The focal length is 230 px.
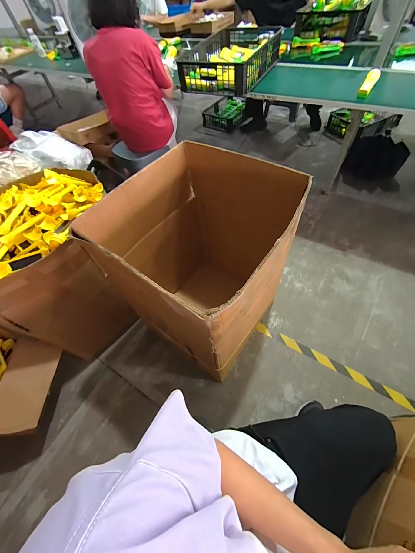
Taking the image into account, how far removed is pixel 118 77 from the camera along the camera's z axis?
1.13m

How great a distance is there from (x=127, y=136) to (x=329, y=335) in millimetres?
1645

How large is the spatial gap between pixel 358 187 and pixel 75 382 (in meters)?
2.33

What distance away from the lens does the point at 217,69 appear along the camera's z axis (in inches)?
45.01

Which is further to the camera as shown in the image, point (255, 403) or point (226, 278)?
point (226, 278)

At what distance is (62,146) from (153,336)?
135.5 centimetres

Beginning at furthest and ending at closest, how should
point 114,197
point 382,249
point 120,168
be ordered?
point 120,168
point 382,249
point 114,197

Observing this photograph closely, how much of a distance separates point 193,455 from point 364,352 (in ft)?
3.99

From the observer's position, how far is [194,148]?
90.3cm

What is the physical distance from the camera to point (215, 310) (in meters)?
0.48

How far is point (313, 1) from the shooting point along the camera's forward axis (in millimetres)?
1437

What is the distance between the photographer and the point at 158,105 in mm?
1278

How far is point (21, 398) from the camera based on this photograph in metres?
0.90

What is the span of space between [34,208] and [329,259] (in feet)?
5.14

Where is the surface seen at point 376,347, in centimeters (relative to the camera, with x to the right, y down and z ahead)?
(85.0, 35.9, 113.5)

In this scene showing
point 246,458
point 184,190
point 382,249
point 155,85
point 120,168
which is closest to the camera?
point 246,458

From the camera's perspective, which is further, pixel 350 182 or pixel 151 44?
pixel 350 182

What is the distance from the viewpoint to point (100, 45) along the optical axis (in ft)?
3.53

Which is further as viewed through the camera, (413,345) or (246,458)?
(413,345)

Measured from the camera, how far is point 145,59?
3.681 ft

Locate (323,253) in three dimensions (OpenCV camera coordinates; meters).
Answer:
(0.772, -0.152, 1.496)

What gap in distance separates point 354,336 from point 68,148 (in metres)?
2.04

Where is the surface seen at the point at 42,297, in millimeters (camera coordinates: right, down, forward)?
(-596, 77, 814)
